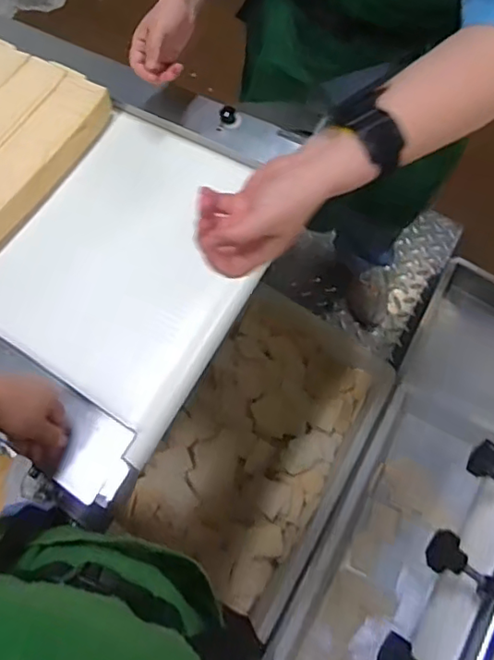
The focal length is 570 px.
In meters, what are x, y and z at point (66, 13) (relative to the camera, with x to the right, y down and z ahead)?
(-0.766, -1.337, 2.103)

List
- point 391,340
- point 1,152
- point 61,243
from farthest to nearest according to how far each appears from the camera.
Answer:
point 391,340 > point 61,243 > point 1,152

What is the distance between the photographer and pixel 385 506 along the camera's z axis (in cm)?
162.8

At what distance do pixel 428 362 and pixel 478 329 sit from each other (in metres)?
0.165

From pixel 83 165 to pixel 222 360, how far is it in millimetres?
678

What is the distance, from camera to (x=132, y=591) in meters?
0.458

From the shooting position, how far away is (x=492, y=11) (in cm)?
49.1

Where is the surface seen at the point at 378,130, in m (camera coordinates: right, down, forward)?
(0.110, -0.169, 0.470)

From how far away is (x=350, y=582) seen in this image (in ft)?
4.806

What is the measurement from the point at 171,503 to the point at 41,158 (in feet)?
2.972

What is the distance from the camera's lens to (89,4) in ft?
6.966

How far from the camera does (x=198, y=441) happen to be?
4.510 feet

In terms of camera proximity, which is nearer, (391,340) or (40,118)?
(40,118)

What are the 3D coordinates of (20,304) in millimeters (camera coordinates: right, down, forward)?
(-336, -38, 820)

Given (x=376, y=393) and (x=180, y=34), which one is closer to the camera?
(x=180, y=34)

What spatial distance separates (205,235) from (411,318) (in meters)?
1.294

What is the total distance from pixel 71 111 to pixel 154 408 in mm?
419

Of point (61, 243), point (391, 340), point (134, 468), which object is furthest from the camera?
point (391, 340)

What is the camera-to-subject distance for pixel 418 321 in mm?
1684

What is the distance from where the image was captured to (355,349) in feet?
5.039

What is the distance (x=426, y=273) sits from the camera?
1744mm

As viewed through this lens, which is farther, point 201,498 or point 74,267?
point 201,498

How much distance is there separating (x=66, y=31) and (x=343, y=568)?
2131 mm
